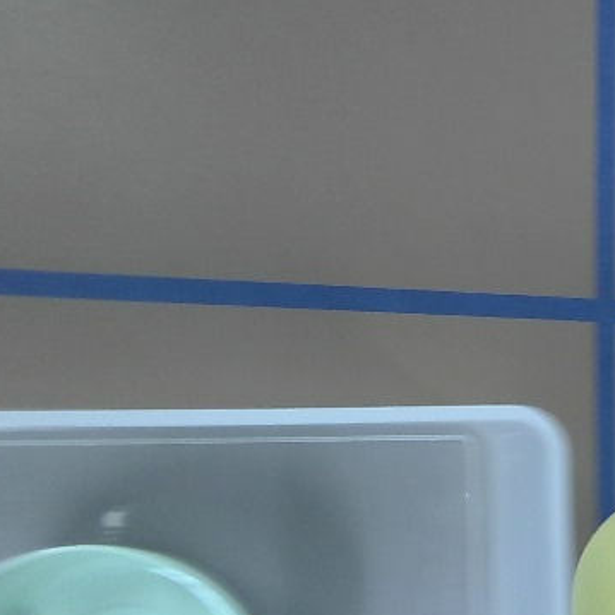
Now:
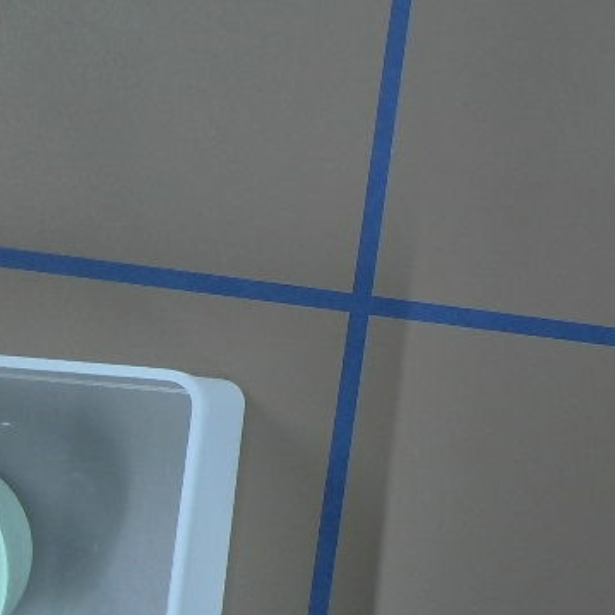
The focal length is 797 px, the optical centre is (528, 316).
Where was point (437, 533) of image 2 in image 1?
out of view
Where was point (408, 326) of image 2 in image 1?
out of view
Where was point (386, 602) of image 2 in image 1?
out of view
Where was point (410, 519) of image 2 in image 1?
out of view
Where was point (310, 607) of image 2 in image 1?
out of view
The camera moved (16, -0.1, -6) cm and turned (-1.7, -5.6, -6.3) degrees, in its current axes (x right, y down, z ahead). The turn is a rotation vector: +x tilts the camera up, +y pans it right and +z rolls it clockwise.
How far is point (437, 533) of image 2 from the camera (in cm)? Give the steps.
In image 1: out of view, so can't triangulate
Depth by eye ≈ 41.6 cm
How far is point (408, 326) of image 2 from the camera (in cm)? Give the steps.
In image 1: out of view, so can't triangulate
Depth by eye ≈ 41.9 cm
